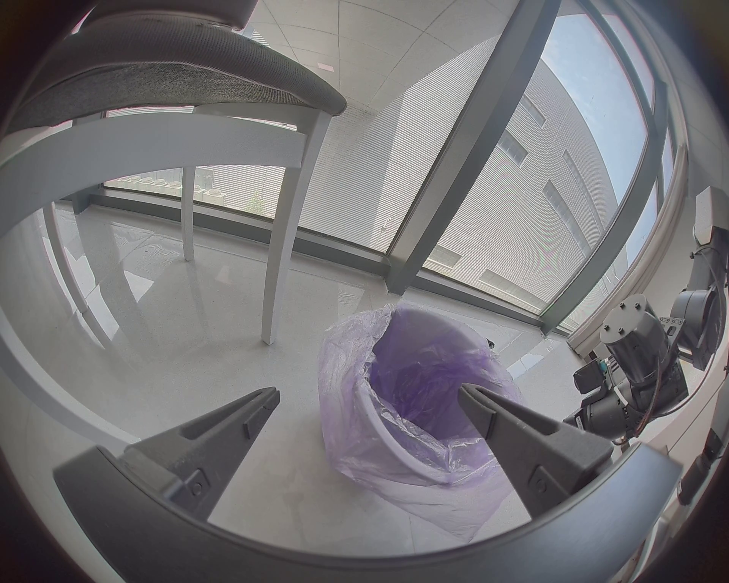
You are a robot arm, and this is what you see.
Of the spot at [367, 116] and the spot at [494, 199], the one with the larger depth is the spot at [494, 199].
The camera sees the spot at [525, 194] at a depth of 66.3 centimetres.
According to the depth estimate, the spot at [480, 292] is 98.9 centimetres from the camera.
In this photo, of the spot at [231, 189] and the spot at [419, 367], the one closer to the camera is the spot at [419, 367].
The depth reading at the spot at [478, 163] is 45.6 centimetres.
